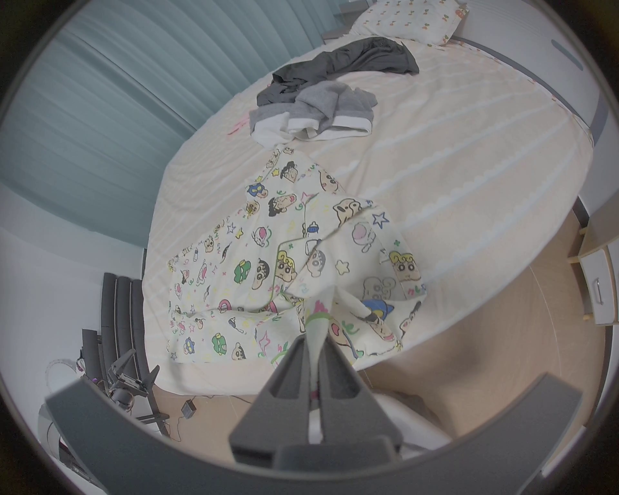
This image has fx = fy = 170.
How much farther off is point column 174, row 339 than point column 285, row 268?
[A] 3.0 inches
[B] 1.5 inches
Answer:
[A]
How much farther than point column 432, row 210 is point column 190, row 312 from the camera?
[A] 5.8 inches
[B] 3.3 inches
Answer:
[A]
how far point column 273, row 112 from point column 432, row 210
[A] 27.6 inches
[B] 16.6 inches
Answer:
[B]
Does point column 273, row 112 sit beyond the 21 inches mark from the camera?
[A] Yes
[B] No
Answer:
[B]
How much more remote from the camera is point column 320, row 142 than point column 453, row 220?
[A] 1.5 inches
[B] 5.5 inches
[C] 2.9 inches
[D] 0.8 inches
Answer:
[B]
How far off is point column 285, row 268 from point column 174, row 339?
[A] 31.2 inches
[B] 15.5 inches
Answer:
[B]
